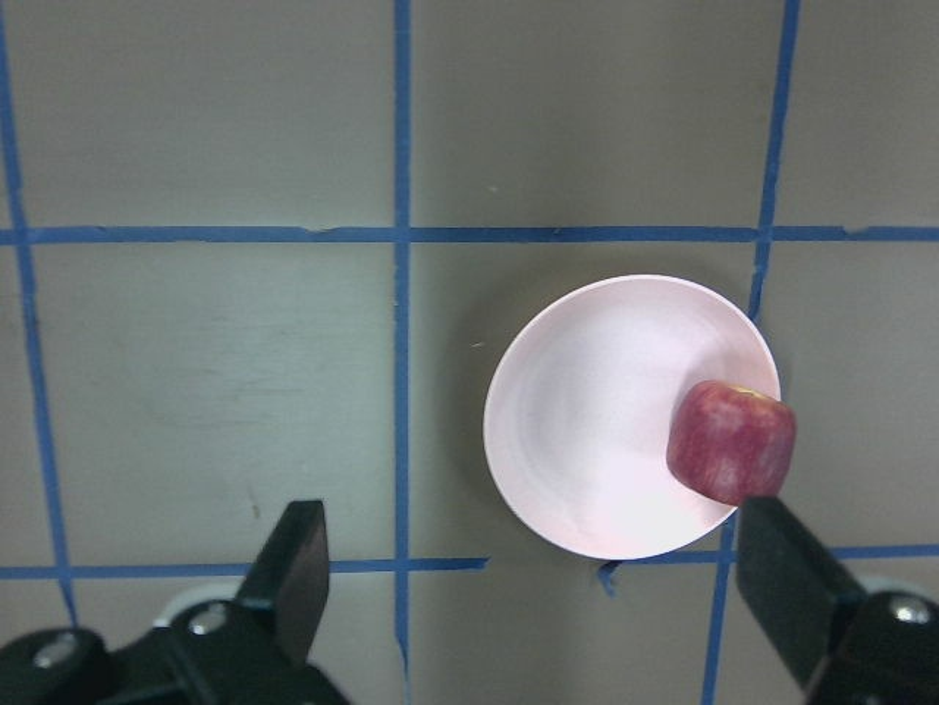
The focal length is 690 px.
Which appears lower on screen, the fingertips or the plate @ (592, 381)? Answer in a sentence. In the picture, the fingertips appear lower than the plate @ (592, 381).
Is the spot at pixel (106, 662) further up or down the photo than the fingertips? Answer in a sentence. The spot at pixel (106, 662) is further down in the photo.
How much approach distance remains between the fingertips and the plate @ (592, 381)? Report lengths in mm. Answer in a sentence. The forward offset of the plate @ (592, 381) from the gripper's fingertips along the tool axis is 311 mm.
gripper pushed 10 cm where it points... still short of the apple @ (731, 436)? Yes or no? Yes
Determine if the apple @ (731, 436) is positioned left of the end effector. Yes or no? No
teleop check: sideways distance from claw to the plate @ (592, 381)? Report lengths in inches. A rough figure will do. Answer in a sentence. Lining my fingers up with the plate @ (592, 381) takes a sideways move of 2 in to the right.
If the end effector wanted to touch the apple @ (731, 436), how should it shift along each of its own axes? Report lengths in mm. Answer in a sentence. The TCP reaches the apple @ (731, 436) after a tool-frame translation of 134 mm to the right, 66 mm down and 252 mm forward.
